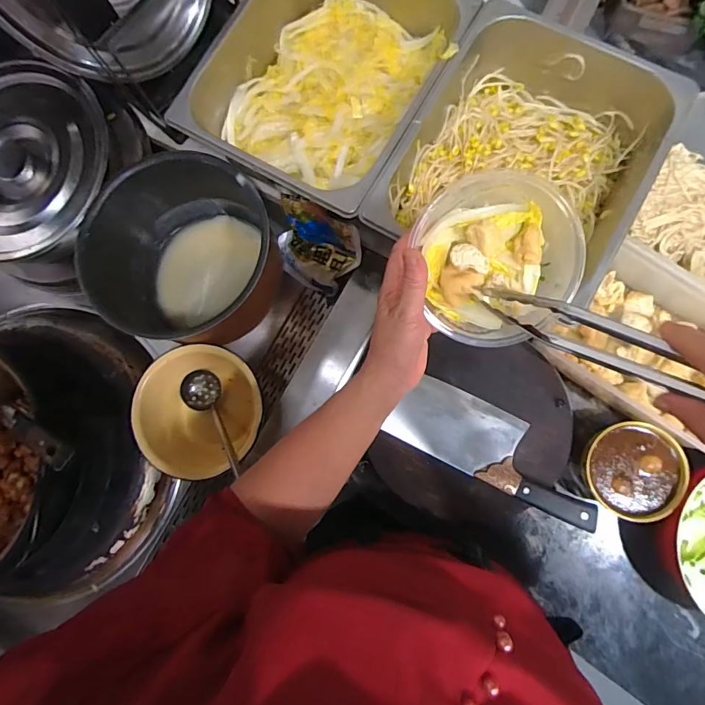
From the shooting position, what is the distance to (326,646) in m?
0.234

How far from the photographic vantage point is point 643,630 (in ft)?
1.659

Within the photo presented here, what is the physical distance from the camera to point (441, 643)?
25.5cm

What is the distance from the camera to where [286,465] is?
0.375m

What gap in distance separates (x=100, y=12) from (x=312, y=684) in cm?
65.3

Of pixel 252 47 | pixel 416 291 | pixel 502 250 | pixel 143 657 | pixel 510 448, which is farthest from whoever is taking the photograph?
pixel 252 47

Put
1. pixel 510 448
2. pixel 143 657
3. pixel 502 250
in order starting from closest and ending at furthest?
pixel 143 657, pixel 502 250, pixel 510 448

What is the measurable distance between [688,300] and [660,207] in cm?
13.4

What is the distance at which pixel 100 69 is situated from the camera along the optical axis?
57.7 centimetres

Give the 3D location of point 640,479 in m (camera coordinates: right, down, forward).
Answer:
(0.332, 0.147, 0.482)

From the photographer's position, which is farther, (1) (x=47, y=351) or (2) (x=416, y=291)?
(1) (x=47, y=351)

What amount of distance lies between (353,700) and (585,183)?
1.891 ft

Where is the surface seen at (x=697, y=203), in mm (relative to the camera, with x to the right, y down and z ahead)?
(454, -196, 555)

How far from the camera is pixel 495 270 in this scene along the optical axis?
1.239 feet

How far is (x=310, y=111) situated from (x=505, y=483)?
0.537 meters

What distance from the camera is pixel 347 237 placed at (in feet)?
1.764

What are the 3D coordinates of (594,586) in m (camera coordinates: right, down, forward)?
(0.298, 0.287, 0.512)

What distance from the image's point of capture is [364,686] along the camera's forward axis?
0.754 feet

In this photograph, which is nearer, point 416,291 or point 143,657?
point 143,657

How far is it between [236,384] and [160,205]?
27.5 centimetres

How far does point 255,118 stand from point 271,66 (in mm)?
83

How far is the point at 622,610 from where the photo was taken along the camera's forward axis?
1.673ft
